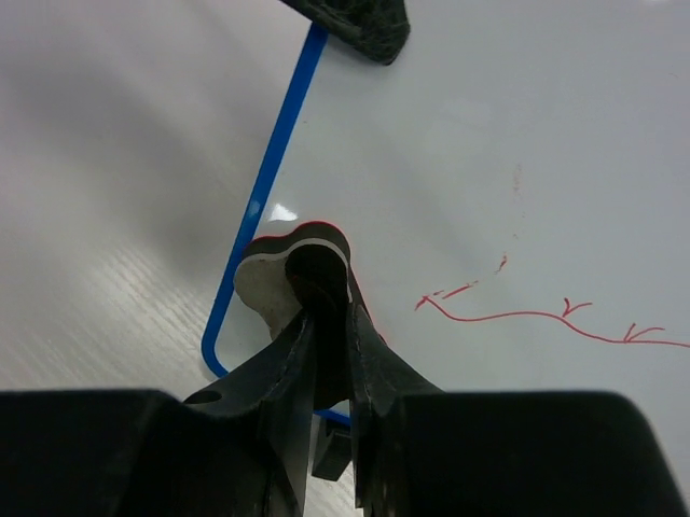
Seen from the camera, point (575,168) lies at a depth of 13.2 cm.
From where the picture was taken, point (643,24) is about 11.4 cm away.
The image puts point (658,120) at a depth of 12.4 cm.
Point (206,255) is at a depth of 21.7 cm.
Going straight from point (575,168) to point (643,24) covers 4.0 cm.
